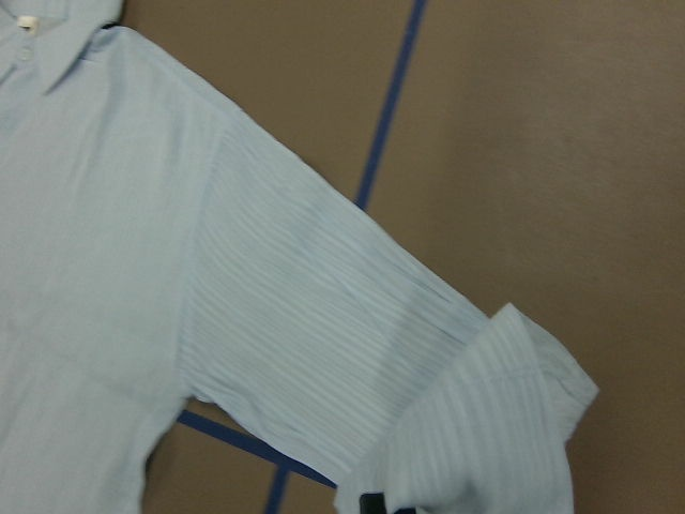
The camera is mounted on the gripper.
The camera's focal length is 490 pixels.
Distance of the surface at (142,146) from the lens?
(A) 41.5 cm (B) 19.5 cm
(A)
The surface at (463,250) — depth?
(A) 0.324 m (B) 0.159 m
(A)
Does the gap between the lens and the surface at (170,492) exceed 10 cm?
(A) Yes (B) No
(A)
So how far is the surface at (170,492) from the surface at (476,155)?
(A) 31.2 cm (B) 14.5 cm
(A)
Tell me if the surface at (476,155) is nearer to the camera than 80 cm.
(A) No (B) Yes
(B)
